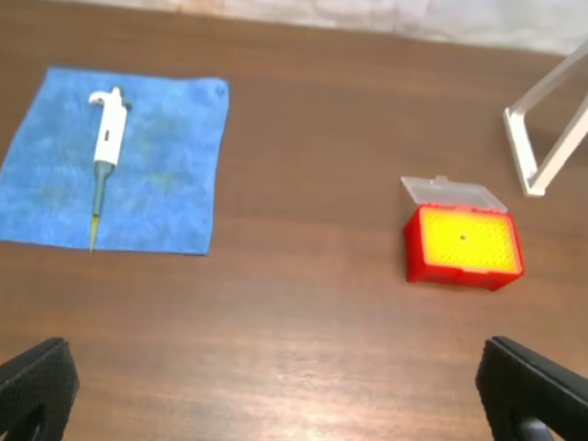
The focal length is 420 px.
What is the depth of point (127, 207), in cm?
56.2
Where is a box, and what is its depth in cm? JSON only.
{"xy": [463, 245], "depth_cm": 50.2}
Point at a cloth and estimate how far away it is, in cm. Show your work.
Pixel: (166, 170)
Edges: (6, 153), (216, 169)
Size in the image = √((216 − 6)² + (169 − 153)²) = 211 px
Actual size ≈ 30.0 cm
Depth = focal length × actual size ÷ size in the image = 420 × 30.0 ÷ 211 = 59.7 cm
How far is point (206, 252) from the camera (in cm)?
53.8
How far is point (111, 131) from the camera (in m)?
0.598
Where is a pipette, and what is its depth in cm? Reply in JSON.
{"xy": [105, 139], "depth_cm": 59.1}
